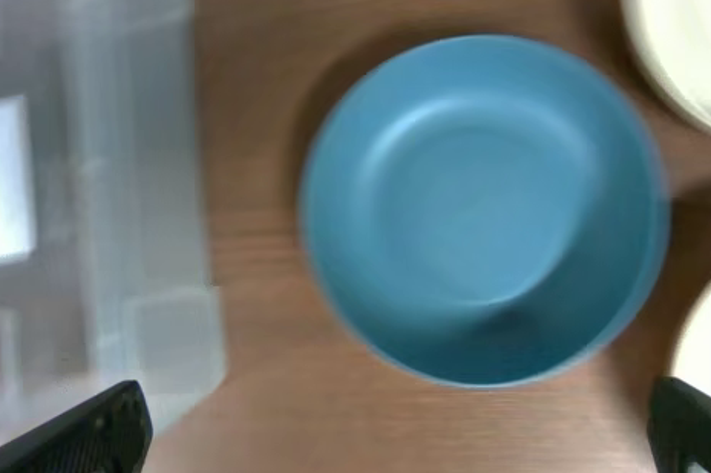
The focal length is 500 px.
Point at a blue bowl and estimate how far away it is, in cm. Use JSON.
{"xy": [484, 205], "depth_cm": 32.6}
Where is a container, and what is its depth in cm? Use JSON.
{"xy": [62, 303], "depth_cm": 37.5}
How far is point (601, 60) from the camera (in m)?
0.325
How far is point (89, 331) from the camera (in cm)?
37.0
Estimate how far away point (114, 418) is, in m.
0.086
